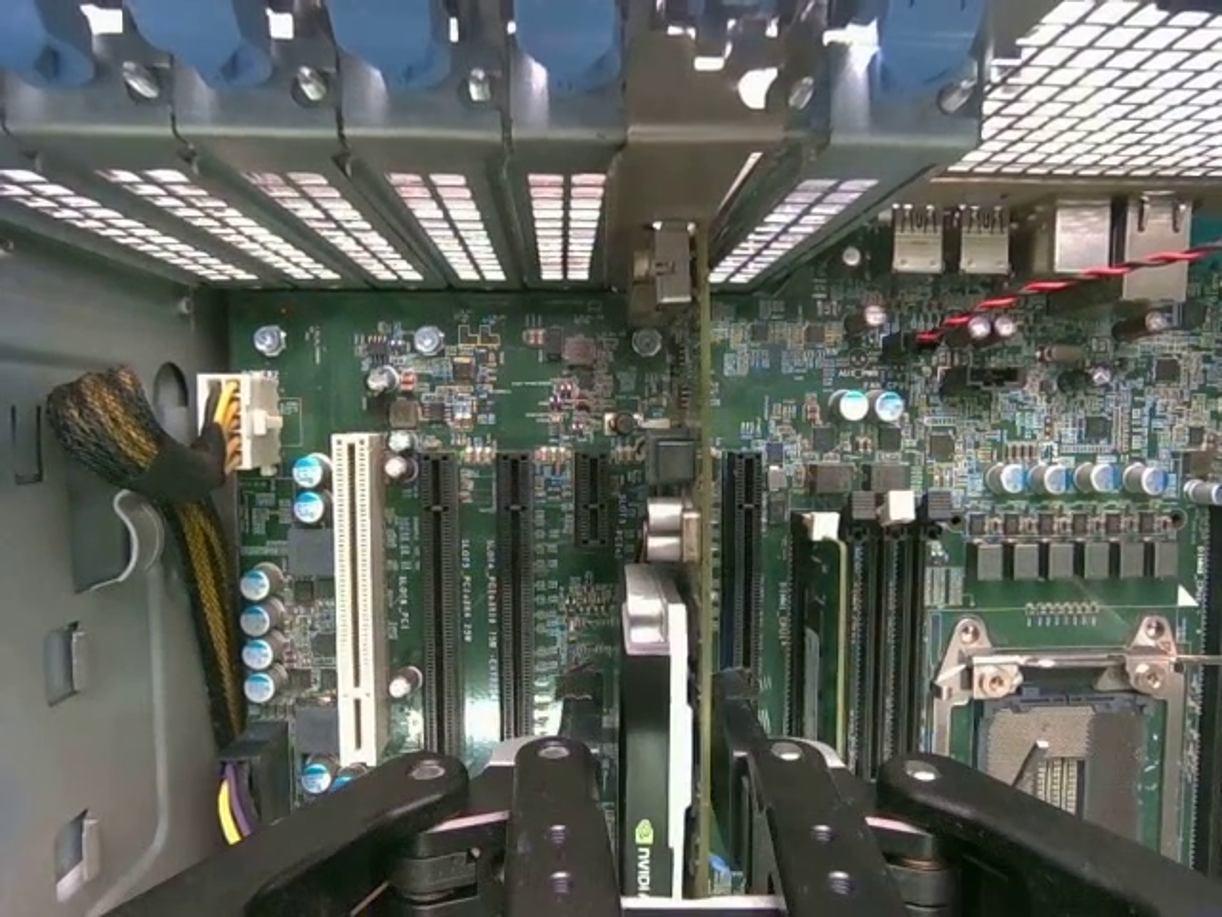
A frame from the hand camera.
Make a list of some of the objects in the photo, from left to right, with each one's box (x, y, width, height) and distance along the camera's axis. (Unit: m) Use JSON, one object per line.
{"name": "black braided power cable", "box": [48, 367, 196, 380], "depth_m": 0.132}
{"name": "green motherboard", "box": [231, 271, 991, 589], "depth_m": 0.212}

